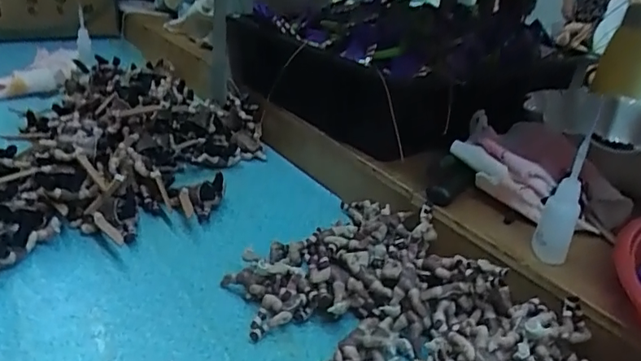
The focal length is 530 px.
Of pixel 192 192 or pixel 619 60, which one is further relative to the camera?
pixel 619 60

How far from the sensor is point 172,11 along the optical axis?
3.264ft

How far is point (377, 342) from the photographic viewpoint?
37.7 cm

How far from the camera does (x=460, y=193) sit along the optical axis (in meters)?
0.502

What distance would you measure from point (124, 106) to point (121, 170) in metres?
0.070

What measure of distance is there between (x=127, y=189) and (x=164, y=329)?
16.6 cm

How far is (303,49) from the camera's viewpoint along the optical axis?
0.589m

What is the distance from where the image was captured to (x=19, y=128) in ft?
1.997

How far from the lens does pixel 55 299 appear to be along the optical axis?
0.412 m

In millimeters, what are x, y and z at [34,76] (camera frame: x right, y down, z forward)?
(-413, -151, 770)

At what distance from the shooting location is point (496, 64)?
625 mm

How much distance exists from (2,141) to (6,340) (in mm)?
275

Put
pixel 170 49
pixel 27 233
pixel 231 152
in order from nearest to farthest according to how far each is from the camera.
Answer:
pixel 27 233
pixel 231 152
pixel 170 49

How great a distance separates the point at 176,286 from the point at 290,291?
9.7 cm

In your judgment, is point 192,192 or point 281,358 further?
point 192,192

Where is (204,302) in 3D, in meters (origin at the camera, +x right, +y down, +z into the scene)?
(-0.093, 0.098, 0.426)

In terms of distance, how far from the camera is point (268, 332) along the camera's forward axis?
0.399 m

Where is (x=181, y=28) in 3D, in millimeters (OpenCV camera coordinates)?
(-239, -262, 919)

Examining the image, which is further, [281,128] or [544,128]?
[281,128]

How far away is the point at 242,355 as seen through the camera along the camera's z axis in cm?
38.0

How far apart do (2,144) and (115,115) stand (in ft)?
0.438

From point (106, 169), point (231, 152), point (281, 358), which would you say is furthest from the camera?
point (231, 152)

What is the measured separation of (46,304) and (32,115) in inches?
12.05
